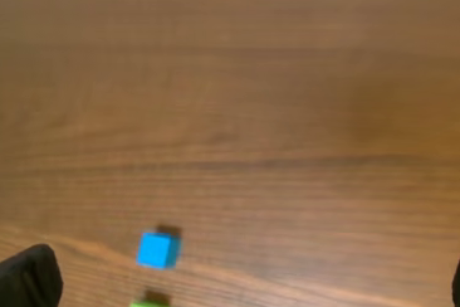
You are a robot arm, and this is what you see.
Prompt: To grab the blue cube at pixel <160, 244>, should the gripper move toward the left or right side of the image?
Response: left

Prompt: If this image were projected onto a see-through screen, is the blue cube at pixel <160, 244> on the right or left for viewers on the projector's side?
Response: left

